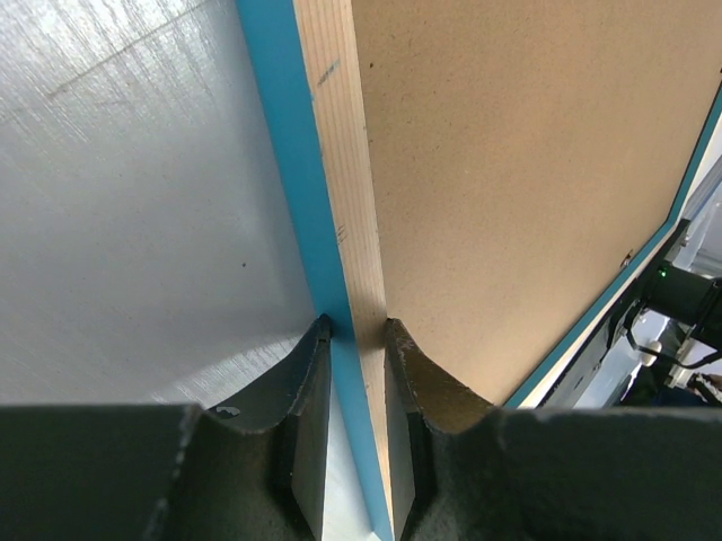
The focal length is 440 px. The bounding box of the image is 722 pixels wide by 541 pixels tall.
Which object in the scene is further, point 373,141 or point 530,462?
point 373,141

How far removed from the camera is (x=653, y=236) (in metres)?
0.456

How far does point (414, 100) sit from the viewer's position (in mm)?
125

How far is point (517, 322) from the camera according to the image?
0.271m

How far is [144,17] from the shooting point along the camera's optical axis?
0.263 feet

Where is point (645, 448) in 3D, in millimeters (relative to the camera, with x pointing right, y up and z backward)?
(21, -12, -32)

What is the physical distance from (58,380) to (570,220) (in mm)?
254

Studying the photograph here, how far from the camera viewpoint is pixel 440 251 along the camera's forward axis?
0.172 metres

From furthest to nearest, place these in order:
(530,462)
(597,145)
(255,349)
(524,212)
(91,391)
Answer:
(597,145) → (524,212) → (255,349) → (91,391) → (530,462)

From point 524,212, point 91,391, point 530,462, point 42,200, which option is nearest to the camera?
point 530,462

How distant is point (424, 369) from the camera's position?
0.325ft

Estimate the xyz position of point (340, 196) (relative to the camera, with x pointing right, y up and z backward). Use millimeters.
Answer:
(-6, 20, -109)

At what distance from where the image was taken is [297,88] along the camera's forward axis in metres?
0.092

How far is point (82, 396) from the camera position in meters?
0.104

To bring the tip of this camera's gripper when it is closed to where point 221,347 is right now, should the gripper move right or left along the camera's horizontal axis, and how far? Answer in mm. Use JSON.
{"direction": "left", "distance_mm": 39}

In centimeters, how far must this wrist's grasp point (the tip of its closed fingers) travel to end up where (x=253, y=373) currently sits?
3.7

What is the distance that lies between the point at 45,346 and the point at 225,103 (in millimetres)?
65

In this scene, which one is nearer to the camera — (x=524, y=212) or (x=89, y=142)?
(x=89, y=142)

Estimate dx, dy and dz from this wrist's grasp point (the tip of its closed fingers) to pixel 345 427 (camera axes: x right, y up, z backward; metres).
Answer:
(-0.006, -0.047, -0.040)

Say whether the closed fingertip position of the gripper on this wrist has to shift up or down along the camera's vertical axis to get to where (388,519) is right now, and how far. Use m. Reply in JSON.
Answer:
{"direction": "down", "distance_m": 0.021}

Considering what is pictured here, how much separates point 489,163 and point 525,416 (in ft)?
0.491

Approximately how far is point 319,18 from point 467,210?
103mm

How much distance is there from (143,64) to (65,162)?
2.4cm

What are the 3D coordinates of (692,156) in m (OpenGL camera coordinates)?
(0.314, 0.116, -0.418)

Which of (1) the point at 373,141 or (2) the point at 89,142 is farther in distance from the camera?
(1) the point at 373,141

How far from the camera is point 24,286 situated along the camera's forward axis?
8.6cm

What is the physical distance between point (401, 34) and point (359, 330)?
84 mm
